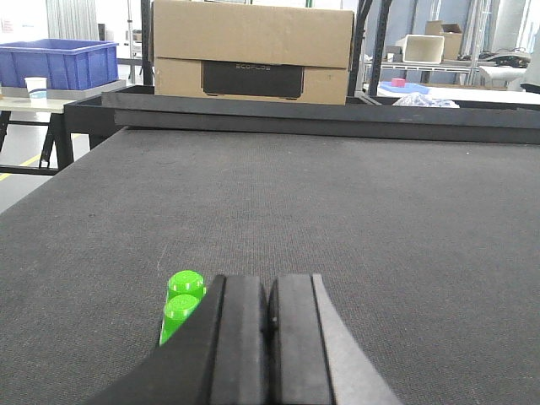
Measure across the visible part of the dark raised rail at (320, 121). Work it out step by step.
Physical span ≈ 7.3 cm
Edges: (320, 135), (321, 104)
Span in the image = √((321 - 320)² + (135 - 104)²) = 31 px
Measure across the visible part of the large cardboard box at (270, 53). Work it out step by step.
Physical span ≈ 45.9 cm
Edges: (152, 46), (350, 58)
Span in the image = √((350 - 152)² + (58 - 46)²) = 198 px
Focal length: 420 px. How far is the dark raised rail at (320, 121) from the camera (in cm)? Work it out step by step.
Distance = focal length × physical span / span in the image = 420 × 7.3 / 31 = 98.9 cm
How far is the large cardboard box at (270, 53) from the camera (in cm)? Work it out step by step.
Distance = focal length × physical span / span in the image = 420 × 45.9 / 198 = 97.4 cm
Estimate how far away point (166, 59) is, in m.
0.957
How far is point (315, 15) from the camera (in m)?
0.942
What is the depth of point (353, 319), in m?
0.354
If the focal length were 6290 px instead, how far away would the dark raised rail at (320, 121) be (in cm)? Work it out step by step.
Distance = focal length × physical span / span in the image = 6290 × 7.3 / 31 = 1481.2 cm
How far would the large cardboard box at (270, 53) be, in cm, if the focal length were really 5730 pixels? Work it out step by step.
Distance = focal length × physical span / span in the image = 5730 × 45.9 / 198 = 1328.3 cm
